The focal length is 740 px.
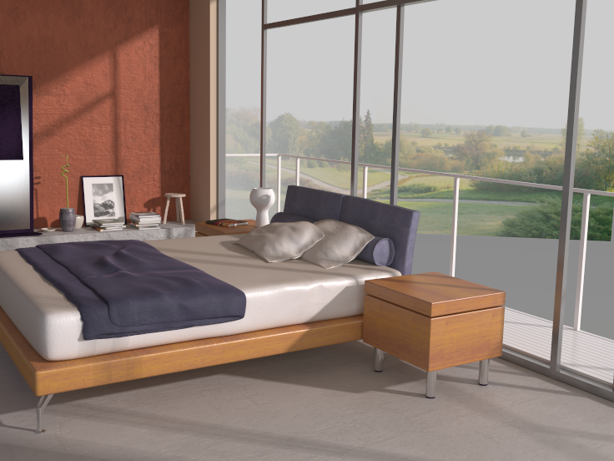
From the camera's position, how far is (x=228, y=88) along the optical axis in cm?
2533

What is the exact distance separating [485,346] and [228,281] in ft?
5.02

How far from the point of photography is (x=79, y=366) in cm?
369

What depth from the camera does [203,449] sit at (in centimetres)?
346

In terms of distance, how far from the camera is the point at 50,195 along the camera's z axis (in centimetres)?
811

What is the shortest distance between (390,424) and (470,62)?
21806mm

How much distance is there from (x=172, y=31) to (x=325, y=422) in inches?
236

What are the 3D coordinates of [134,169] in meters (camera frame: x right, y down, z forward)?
(-1.96, -0.70, 8.54)

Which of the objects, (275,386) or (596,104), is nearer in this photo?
(275,386)

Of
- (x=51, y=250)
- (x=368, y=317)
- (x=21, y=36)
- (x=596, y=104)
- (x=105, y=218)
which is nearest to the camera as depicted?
(x=368, y=317)

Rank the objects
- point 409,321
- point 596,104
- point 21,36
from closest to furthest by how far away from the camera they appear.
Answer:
point 409,321, point 21,36, point 596,104

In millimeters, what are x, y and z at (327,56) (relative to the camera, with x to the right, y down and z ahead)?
(687, -5800, 24662)

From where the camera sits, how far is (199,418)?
3.81 metres

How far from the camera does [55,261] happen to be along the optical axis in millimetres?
4797

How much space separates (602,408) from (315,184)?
21.6 m

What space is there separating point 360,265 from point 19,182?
419 cm

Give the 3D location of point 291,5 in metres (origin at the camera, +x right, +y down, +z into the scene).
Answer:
(-0.50, -7.46, 24.59)

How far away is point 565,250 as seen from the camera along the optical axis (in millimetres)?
4283

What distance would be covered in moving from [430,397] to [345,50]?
70.8ft

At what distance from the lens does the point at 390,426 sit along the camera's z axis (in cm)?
373

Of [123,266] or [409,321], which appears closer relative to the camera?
[409,321]

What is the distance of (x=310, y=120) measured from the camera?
82.3ft

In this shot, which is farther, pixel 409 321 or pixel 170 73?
pixel 170 73
